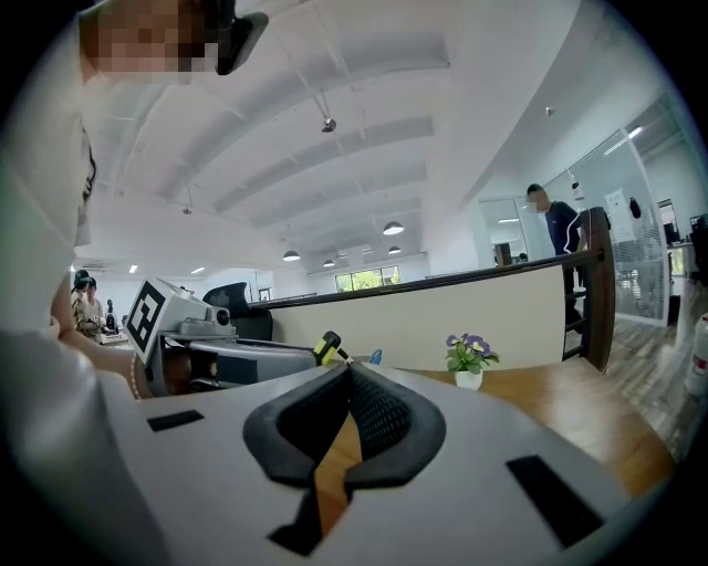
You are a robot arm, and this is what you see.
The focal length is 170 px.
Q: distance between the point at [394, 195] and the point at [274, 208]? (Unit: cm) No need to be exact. approximately 327 centimeters
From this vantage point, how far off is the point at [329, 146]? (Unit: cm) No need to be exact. approximately 261 centimeters
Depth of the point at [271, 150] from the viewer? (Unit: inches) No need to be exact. approximately 95 inches
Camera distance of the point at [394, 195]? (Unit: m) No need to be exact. approximately 4.24 meters
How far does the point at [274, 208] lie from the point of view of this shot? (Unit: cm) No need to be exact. approximately 407 centimeters
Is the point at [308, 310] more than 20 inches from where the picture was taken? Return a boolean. true
